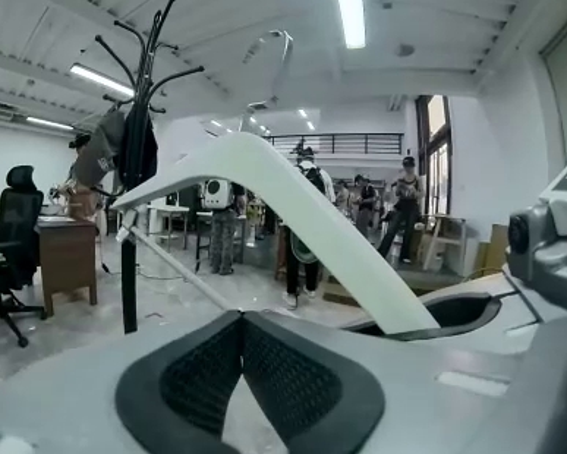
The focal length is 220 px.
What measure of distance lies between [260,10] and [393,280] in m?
2.689

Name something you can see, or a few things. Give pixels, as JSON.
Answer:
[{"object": "hanger", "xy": [312, 217]}]

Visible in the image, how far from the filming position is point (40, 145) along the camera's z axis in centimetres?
292.2

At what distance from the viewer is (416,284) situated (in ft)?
8.773

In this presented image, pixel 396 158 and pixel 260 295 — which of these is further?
pixel 396 158

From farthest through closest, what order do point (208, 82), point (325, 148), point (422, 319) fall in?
point (325, 148), point (208, 82), point (422, 319)

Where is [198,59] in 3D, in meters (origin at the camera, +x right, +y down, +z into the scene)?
(-1.095, -2.324, 2.393)

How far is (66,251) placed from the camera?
1.268m

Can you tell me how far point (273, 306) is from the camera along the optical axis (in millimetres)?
2275

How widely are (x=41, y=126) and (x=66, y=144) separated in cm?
74.6

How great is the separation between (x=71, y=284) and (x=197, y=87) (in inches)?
129.85

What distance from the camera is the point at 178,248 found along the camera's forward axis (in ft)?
12.941

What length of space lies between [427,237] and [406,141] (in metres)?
2.734

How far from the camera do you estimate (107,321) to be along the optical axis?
141.3 centimetres

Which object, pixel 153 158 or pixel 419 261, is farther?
pixel 419 261

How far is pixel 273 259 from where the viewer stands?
342.7cm

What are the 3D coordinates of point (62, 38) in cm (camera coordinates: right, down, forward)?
(-262.3, -232.1, 128.5)

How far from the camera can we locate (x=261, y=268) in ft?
11.405
